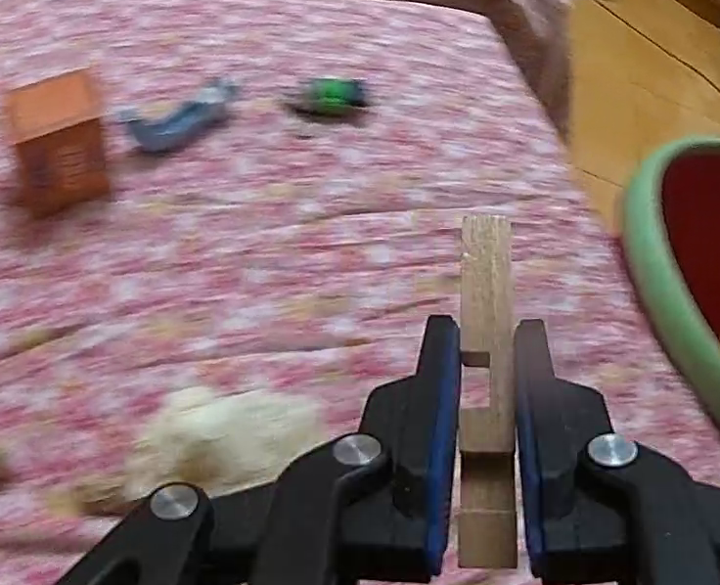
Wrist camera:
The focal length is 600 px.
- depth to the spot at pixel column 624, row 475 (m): 0.069
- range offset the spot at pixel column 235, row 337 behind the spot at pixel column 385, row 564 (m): 0.180
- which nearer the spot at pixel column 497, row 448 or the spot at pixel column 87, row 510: spot at pixel column 497, row 448
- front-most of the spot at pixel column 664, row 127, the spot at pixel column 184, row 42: spot at pixel column 184, row 42
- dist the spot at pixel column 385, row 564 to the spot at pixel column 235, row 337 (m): 0.189
